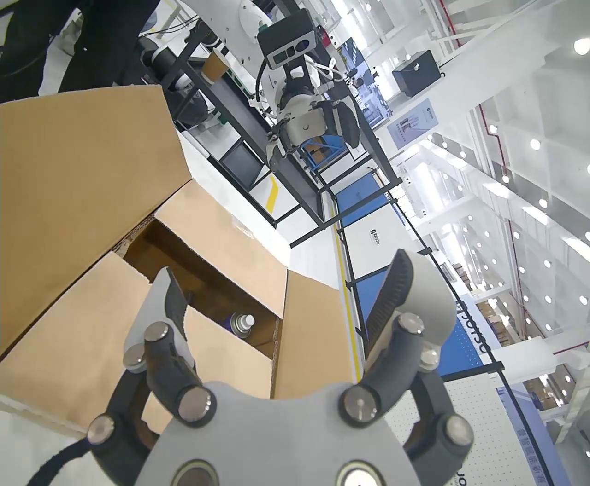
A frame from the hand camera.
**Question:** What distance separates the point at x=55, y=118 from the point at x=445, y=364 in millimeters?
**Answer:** 2638 millimetres

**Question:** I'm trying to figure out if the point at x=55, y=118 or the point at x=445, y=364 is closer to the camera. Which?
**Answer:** The point at x=55, y=118

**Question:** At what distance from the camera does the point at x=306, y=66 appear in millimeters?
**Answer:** 321 millimetres

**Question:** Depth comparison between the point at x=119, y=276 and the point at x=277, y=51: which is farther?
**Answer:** The point at x=277, y=51

